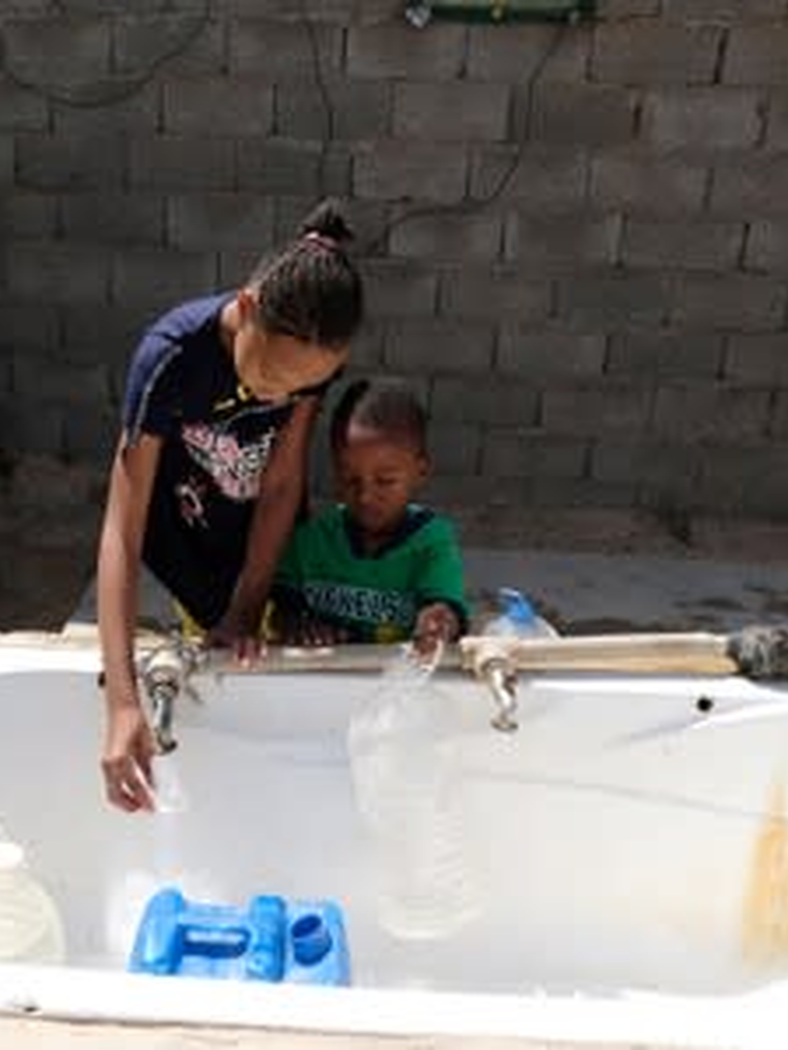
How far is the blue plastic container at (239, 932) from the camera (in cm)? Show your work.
Opposite edges: (135, 930), (348, 944)
Actual span: about 32.7 cm
Span in pixels = sqrt((348 - 135)^2 + (944 - 930)^2) = 213 px
Focal length: about 1180 px
Depth = focal length * actual span / span in pixels = 1180 * 32.7 / 213 = 181.2 cm
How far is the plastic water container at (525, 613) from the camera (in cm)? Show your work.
Opposite edges: (482, 629), (559, 633)
Actual span: about 14.4 cm
Span in pixels = sqrt((559 - 482)^2 + (633 - 629)^2) = 77 px
Depth = focal length * actual span / span in pixels = 1180 * 14.4 / 77 = 220.7 cm
